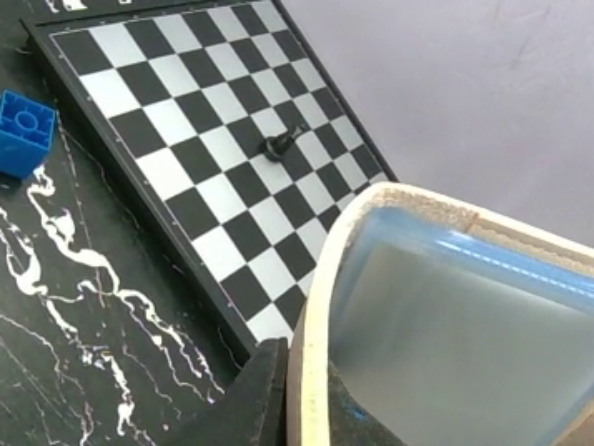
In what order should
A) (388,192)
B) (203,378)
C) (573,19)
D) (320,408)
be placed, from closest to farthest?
(320,408), (388,192), (203,378), (573,19)

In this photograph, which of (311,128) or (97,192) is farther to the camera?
(311,128)

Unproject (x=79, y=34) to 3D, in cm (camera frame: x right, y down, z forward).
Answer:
(-16.1, -13.9, 49.5)

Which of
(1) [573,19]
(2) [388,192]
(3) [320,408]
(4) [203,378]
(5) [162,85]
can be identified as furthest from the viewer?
(1) [573,19]

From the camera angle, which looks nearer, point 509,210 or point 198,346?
point 198,346

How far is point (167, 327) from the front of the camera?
453 millimetres

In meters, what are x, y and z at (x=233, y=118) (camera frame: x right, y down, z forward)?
(-0.054, -0.088, 0.572)

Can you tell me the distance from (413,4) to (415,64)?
0.194ft

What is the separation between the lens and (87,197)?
1.505 ft

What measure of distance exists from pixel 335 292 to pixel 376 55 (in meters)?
0.625

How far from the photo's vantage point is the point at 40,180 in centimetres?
43.9

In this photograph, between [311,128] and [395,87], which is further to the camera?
[395,87]

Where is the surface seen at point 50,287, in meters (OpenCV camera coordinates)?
(-0.155, 0.041, 0.408)

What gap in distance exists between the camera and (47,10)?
514 mm

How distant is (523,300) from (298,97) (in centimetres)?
54.5

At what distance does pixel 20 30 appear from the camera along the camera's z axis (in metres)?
0.487

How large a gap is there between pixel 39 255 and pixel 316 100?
35.2 centimetres

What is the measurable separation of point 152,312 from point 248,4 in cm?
36.0

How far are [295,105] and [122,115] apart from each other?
0.675 feet

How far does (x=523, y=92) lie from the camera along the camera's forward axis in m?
0.655

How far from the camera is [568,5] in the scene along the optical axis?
609 millimetres

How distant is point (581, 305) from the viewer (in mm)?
131

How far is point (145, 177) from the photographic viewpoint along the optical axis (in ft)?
1.559
